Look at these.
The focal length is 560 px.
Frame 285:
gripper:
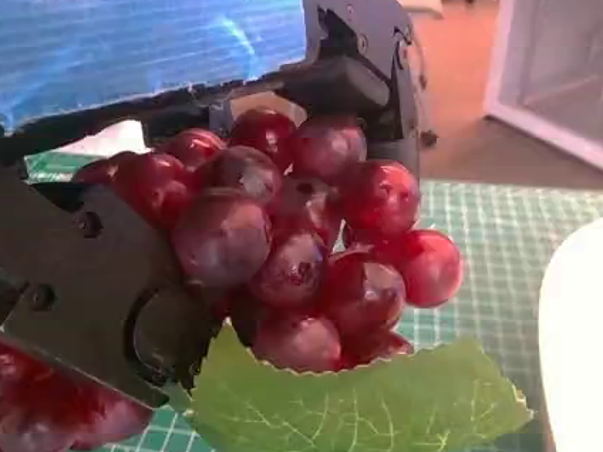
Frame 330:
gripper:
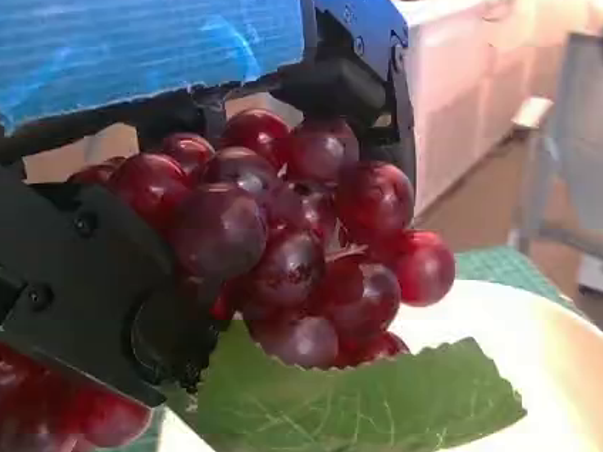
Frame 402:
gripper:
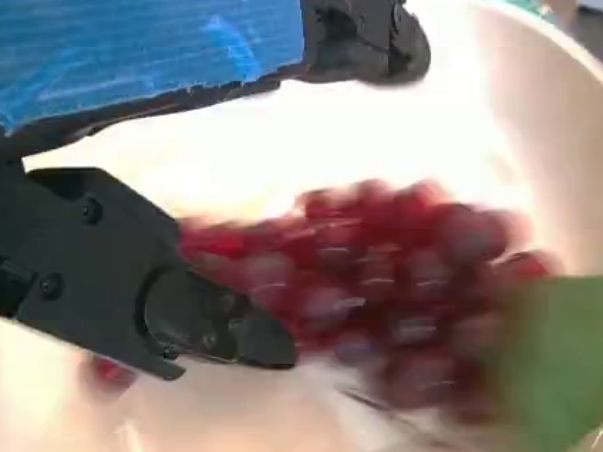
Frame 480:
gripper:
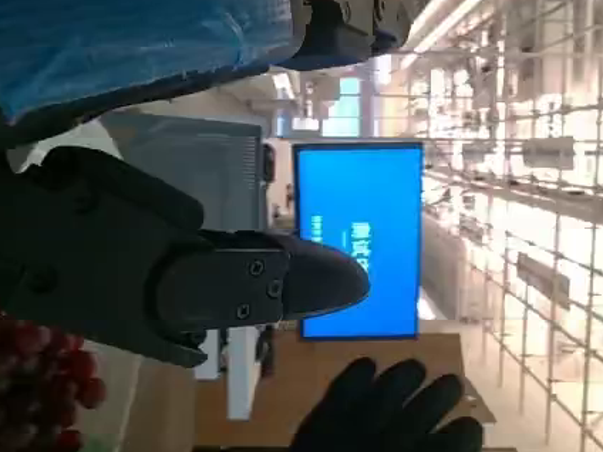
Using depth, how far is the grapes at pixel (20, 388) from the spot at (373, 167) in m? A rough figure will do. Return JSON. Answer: {"result_m": 1.2}
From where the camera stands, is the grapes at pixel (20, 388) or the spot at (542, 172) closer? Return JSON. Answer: {"result": "grapes at pixel (20, 388)"}
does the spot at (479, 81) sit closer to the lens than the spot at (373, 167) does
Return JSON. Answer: {"result": false}
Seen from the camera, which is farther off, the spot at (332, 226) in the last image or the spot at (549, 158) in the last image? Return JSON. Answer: {"result": "spot at (549, 158) in the last image"}
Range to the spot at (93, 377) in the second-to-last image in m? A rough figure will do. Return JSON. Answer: {"result_m": 0.2}
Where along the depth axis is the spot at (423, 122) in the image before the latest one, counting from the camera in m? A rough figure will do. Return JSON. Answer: {"result_m": 0.3}
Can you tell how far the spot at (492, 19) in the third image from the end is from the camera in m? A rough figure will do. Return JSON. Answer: {"result_m": 2.2}
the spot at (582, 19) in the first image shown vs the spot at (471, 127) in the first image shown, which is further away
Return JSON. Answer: {"result": "spot at (471, 127) in the first image shown"}
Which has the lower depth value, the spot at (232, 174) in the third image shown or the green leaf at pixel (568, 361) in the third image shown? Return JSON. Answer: {"result": "green leaf at pixel (568, 361) in the third image shown"}
